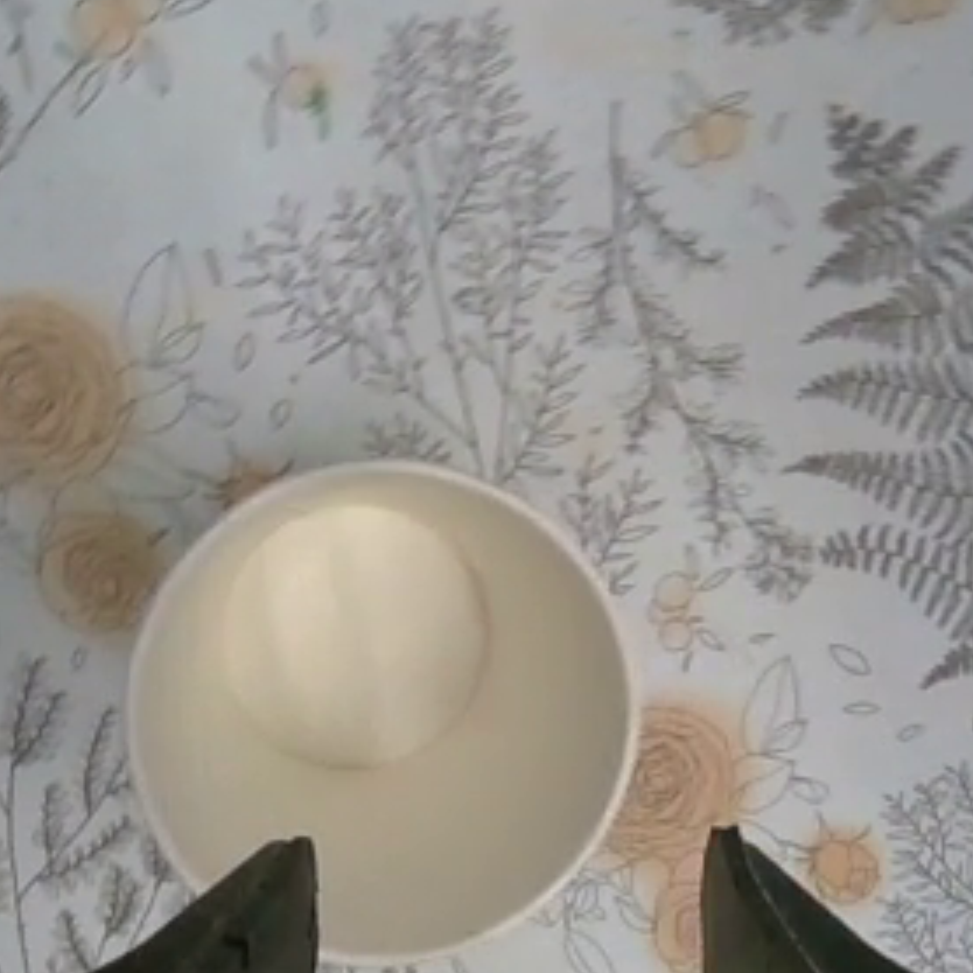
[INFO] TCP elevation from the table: 17.9 centimetres.
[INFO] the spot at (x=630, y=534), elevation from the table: 0.0 centimetres.
